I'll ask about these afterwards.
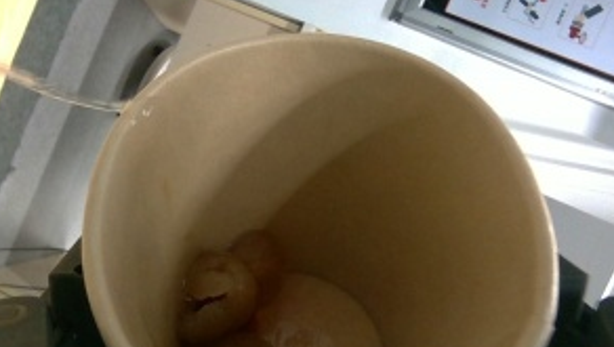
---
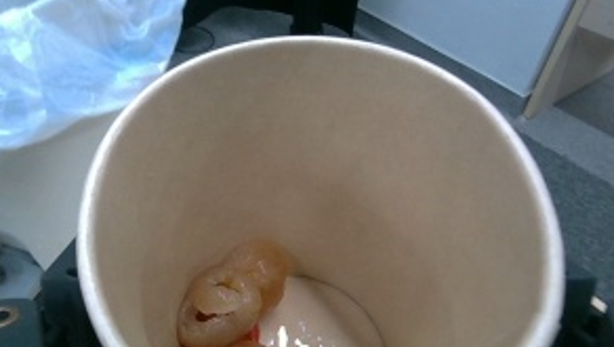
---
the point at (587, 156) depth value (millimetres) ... 1448
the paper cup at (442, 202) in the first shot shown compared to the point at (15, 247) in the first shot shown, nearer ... paper cup at (442, 202) in the first shot shown
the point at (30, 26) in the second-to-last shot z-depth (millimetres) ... 1201
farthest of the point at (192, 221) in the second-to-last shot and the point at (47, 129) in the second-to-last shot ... point at (47, 129) in the second-to-last shot
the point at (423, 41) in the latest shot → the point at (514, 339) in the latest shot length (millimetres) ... 1814
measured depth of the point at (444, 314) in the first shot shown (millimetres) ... 97
